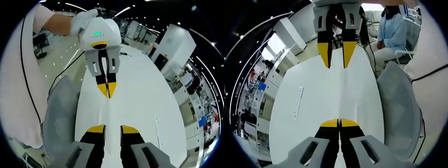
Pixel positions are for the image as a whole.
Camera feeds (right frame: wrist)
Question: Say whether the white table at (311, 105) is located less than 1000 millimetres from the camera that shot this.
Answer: Yes.

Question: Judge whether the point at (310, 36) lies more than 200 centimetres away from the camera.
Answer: Yes.

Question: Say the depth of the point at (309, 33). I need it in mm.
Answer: ~3582 millimetres.

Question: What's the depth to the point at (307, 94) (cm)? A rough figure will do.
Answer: ~55 centimetres.

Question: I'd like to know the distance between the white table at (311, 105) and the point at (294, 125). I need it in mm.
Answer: ~231 millimetres.

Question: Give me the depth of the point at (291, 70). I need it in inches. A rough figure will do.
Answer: ~37 inches.

